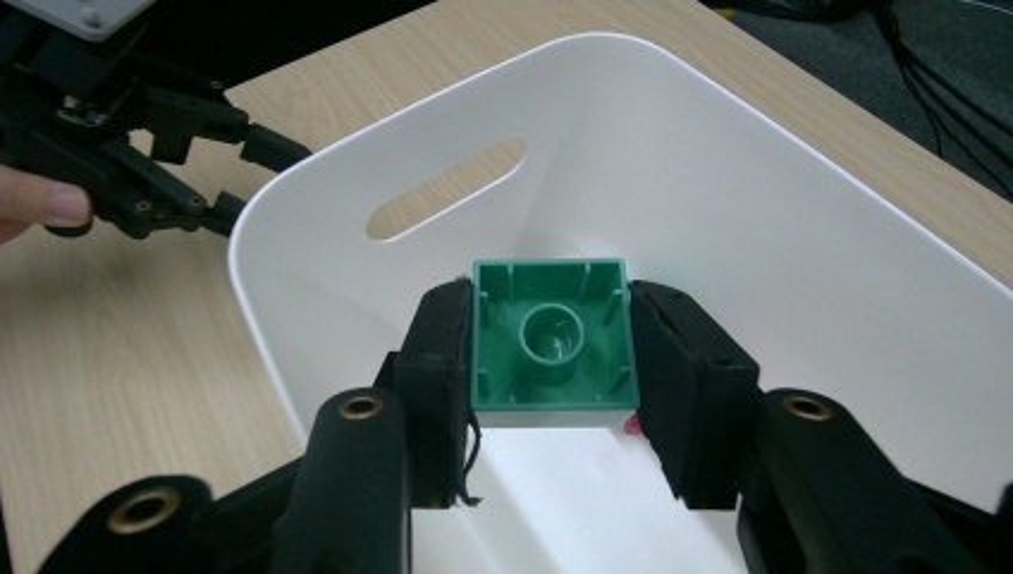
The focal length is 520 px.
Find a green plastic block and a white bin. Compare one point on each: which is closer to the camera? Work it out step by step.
Green plastic block: pixel (553, 374), depth ≈ 9.6 cm
White bin: pixel (662, 180), depth ≈ 24.0 cm
Comparison: 9.6 < 24.0
Closer: green plastic block
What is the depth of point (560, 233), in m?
0.310
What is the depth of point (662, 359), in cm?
8.4
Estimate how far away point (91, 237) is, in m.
0.351
